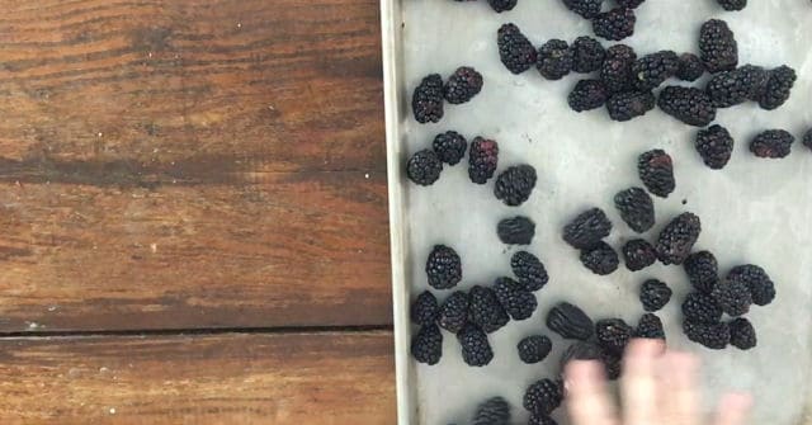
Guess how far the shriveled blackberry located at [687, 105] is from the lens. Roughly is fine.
59 centimeters
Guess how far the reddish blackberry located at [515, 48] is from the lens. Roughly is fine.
59 centimeters
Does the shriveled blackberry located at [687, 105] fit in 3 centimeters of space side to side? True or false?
true
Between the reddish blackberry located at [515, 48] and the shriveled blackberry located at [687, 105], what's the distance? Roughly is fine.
8 centimeters
